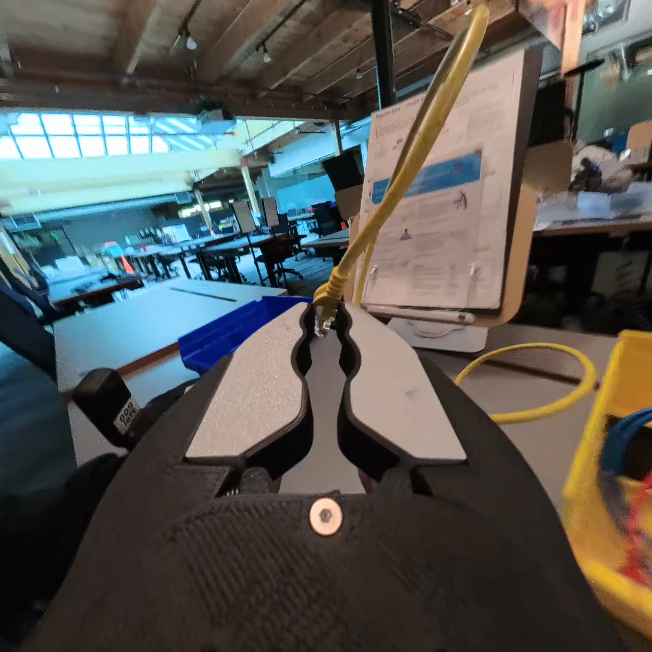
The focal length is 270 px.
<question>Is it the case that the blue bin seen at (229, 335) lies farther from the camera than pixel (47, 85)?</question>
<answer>no</answer>
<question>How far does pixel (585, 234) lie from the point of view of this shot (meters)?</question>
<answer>1.32</answer>
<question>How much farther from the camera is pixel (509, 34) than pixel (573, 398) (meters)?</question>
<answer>4.34</answer>
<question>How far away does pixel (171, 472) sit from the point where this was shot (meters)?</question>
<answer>0.06</answer>
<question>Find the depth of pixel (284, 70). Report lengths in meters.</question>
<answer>4.84</answer>
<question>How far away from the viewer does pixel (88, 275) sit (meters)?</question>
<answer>3.72</answer>
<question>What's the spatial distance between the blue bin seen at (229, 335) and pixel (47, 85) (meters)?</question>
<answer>5.52</answer>
